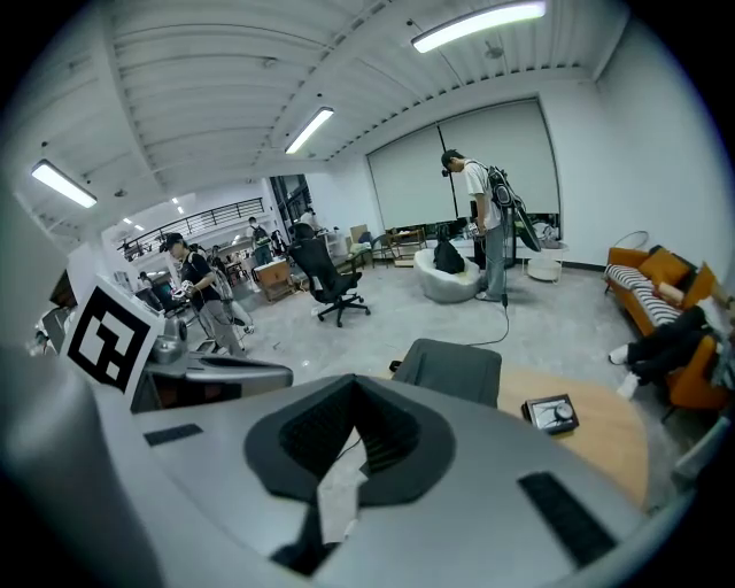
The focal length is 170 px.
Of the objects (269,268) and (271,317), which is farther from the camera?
(269,268)

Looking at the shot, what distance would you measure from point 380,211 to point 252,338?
11.540 ft

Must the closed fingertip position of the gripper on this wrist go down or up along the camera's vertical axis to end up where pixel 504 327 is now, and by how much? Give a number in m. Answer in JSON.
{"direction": "down", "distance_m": 0.262}

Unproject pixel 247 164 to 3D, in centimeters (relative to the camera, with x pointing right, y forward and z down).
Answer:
(-237.8, 280.1, -266.0)

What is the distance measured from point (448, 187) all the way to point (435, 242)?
3.461 feet

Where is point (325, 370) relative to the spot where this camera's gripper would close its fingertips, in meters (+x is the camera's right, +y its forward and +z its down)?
(-0.279, 1.227, 0.594)

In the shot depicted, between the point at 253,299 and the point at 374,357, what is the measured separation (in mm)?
3002

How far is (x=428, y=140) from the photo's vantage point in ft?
8.144

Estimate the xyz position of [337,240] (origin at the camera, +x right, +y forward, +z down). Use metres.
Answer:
(-0.621, 4.465, -1.332)

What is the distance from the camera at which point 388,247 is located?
3635 mm

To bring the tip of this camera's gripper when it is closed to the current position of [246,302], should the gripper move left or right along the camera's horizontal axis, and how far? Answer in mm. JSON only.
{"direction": "left", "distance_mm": 2280}

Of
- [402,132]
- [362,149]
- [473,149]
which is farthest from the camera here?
[362,149]

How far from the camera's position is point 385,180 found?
3.350 metres

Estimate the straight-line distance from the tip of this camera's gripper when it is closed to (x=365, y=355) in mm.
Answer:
1381

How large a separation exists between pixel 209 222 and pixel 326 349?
199.42 inches

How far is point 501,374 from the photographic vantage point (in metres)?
0.477

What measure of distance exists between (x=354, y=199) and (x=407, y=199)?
1.271 meters

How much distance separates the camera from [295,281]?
3.602m

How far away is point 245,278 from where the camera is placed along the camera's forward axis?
4296 millimetres

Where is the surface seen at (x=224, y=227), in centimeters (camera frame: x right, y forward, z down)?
(-383.1, 401.8, -178.0)

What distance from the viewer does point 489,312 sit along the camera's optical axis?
1460 mm

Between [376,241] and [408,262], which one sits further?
[376,241]

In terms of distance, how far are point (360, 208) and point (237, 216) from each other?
3530 mm

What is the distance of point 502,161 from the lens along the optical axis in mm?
1930

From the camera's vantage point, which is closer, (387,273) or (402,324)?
(402,324)

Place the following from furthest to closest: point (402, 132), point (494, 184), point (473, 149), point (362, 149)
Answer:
point (362, 149), point (402, 132), point (473, 149), point (494, 184)

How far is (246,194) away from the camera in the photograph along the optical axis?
4151mm
